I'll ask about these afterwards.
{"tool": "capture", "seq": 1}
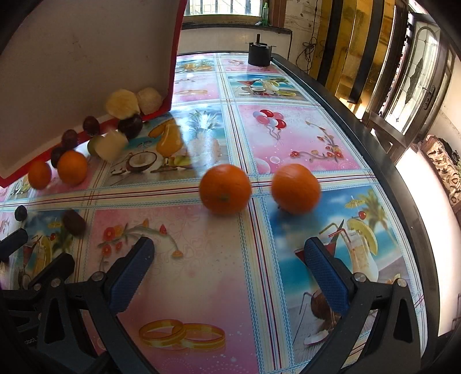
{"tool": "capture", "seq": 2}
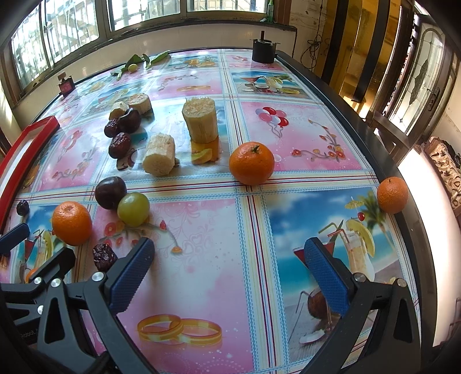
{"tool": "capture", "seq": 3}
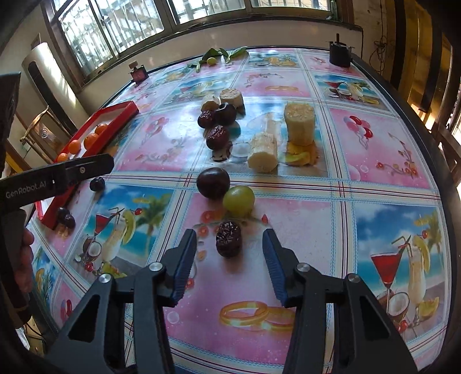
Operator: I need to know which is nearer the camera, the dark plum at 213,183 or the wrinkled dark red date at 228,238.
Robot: wrinkled dark red date
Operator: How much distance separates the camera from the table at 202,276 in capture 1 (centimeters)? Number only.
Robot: 9.6
